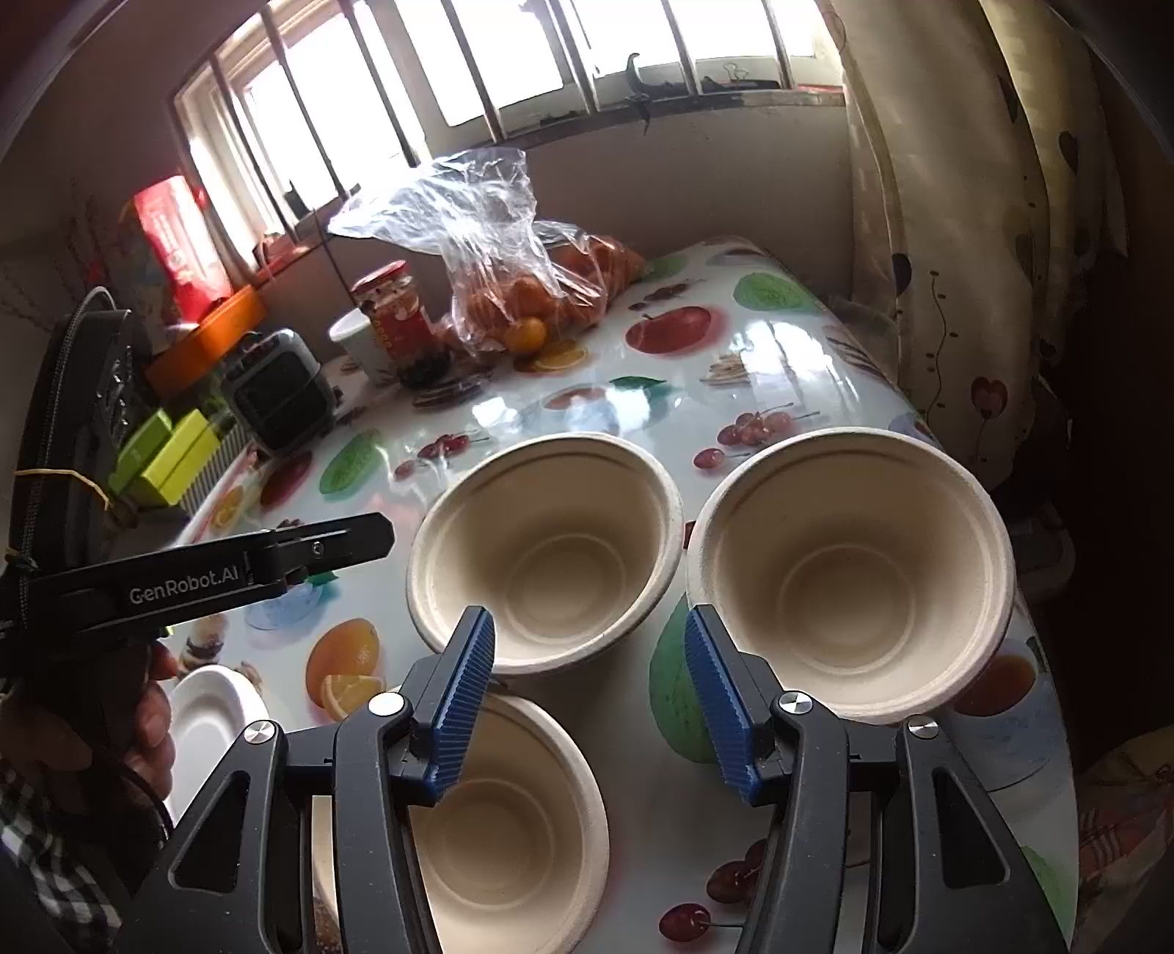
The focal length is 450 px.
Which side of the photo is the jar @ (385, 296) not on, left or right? right
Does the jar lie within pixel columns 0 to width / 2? yes
